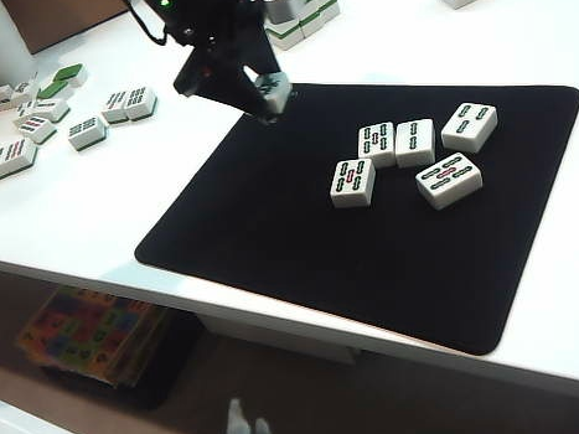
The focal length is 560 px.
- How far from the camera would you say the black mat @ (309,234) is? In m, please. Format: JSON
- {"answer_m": 0.506}
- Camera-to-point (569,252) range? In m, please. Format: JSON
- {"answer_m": 0.403}
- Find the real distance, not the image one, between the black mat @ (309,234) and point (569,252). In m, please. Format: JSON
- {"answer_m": 0.211}
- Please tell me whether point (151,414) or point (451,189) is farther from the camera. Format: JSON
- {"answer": "point (151,414)"}
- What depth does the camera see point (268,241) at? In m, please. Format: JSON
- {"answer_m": 0.520}
